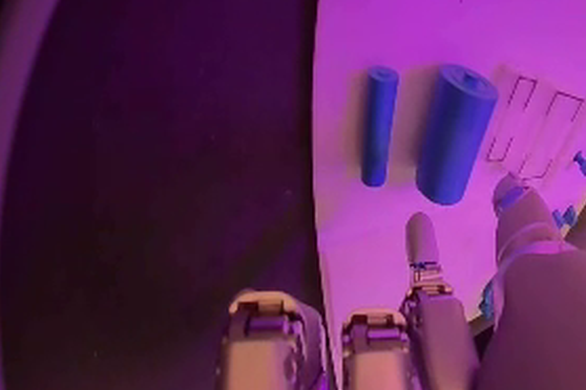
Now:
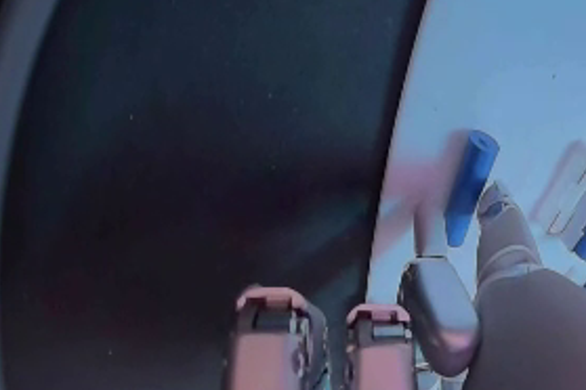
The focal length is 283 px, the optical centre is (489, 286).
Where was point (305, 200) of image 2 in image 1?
[244, 165]
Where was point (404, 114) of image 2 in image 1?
[319, 66]
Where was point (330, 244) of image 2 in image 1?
[274, 204]
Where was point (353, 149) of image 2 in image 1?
[280, 109]
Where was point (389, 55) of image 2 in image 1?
[298, 17]
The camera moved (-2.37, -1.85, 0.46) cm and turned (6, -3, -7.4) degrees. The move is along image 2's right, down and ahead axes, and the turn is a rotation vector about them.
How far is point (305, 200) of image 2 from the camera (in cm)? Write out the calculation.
In image 1: (244, 165)
Lens distortion: too large to triangulate
Depth by eye ≈ 10.2 cm
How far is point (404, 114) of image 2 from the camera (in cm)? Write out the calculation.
In image 1: (319, 66)
Lens distortion: too large to triangulate
Depth by eye ≈ 9.7 cm
